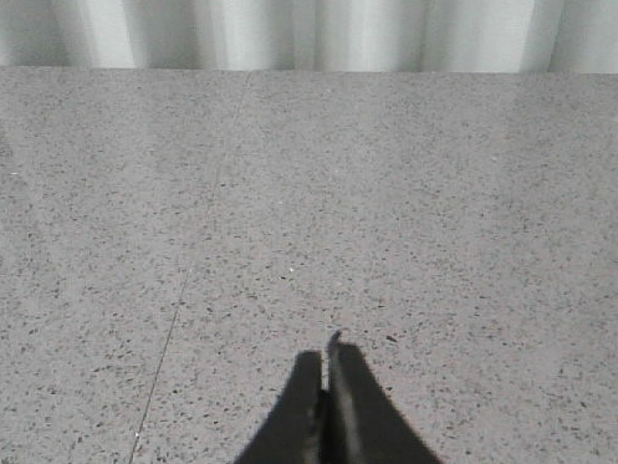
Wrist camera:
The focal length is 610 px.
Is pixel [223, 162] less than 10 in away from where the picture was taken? No.
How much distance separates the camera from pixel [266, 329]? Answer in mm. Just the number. 345
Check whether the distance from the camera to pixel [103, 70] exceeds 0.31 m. Yes.
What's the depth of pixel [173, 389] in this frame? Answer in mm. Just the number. 313
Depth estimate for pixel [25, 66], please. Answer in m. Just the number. 0.625
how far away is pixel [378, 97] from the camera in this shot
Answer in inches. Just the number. 22.5
